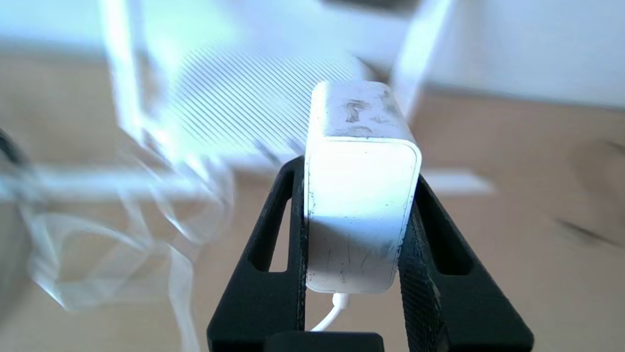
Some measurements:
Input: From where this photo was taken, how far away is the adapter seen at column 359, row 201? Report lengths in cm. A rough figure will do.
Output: ~9 centimetres.
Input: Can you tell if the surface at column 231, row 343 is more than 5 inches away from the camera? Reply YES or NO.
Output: NO.
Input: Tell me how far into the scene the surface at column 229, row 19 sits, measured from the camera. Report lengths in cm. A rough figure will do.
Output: ~32 centimetres.
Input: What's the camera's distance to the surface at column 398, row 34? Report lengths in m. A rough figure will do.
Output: ~0.38 metres.
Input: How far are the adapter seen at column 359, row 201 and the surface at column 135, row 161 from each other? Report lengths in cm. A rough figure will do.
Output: ~27 centimetres.
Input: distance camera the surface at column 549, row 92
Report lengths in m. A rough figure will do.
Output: ~0.52 metres.
